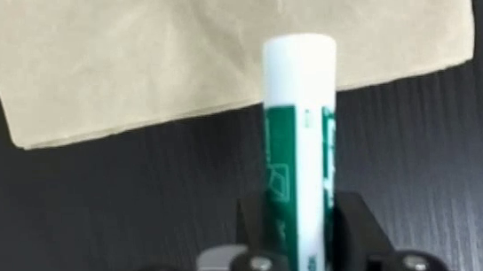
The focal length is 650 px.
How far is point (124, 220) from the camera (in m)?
0.249
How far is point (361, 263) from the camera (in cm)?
13.9
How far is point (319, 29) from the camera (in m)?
0.213
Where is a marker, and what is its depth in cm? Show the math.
Pixel: (298, 55)
Edges: (266, 184), (333, 185)
Apparent span = √((333 − 266)² + (185 − 184)²) = 67 px
Real span ≈ 1.6 cm
Depth = focal length × real span ÷ apparent span = 650 × 1.6 ÷ 67 = 15.5 cm
